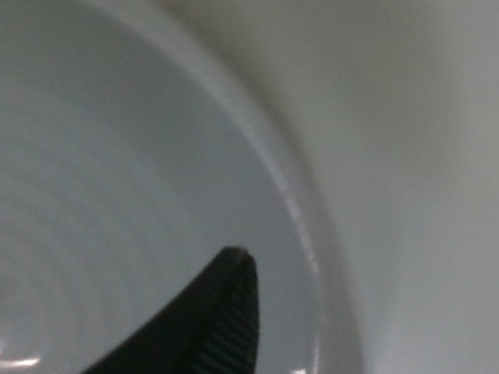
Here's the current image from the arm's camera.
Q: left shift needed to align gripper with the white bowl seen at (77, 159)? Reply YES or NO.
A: YES.
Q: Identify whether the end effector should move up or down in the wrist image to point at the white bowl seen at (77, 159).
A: Up.
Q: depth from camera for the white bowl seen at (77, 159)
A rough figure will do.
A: 13 cm.
